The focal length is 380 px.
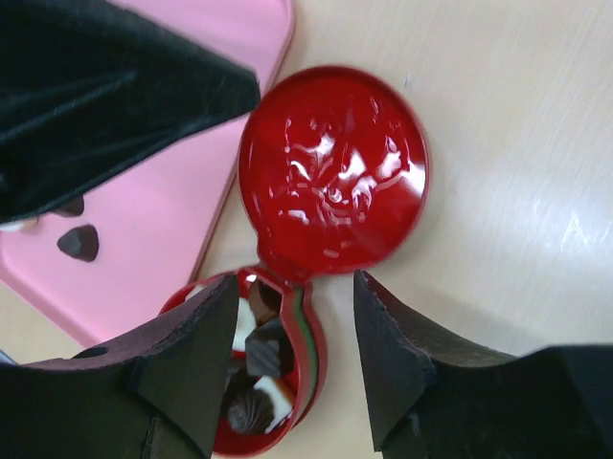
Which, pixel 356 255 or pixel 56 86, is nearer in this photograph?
pixel 56 86

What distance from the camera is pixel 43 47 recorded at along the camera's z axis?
8.0cm

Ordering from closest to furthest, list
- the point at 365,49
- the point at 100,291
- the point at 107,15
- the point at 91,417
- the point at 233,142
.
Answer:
the point at 91,417
the point at 107,15
the point at 365,49
the point at 233,142
the point at 100,291

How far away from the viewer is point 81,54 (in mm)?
84

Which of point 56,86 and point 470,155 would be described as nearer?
point 56,86

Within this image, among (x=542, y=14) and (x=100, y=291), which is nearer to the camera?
(x=542, y=14)

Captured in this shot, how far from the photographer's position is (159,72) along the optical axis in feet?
0.311

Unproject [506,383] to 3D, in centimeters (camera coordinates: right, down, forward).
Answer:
(2.1, 1.6, 3.9)

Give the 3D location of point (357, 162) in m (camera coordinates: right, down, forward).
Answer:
(0.026, -0.037, 0.200)

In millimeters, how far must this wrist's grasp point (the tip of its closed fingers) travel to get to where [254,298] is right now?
85

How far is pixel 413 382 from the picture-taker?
0.062 metres

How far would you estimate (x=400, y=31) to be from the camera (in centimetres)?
22.0

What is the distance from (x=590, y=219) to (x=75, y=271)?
35.9cm

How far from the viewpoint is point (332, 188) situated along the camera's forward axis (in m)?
0.208

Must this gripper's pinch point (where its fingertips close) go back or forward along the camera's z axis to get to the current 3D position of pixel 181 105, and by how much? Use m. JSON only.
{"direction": "back", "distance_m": 0.044}

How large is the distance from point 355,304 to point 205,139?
18.1cm

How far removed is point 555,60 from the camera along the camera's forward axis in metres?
0.192

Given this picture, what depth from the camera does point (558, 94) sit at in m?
0.191

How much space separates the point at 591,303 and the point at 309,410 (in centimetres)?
17.0

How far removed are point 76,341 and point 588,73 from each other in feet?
1.295

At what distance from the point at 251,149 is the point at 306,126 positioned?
0.036 metres

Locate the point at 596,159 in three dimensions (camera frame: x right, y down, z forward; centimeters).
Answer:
(14.3, -3.6, 18.6)

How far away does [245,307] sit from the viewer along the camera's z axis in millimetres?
251

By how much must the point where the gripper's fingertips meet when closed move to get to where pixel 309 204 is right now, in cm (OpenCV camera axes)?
(0.6, -3.5, 6.6)

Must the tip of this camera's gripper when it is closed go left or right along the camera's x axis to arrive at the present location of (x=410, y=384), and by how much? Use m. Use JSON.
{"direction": "right", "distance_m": 0.022}

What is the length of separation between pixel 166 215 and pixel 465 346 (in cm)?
24.5

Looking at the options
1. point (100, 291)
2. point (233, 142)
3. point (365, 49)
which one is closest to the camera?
point (365, 49)
